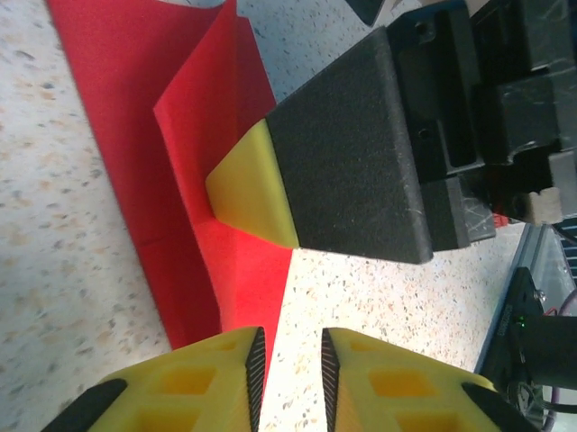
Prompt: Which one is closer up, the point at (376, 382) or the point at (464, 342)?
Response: The point at (376, 382)

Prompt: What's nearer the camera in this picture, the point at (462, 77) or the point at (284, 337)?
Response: The point at (462, 77)

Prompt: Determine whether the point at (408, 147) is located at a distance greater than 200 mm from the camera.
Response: No

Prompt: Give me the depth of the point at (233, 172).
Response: 105 mm

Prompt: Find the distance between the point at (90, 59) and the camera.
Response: 124 mm

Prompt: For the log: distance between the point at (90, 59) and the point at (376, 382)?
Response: 137 mm

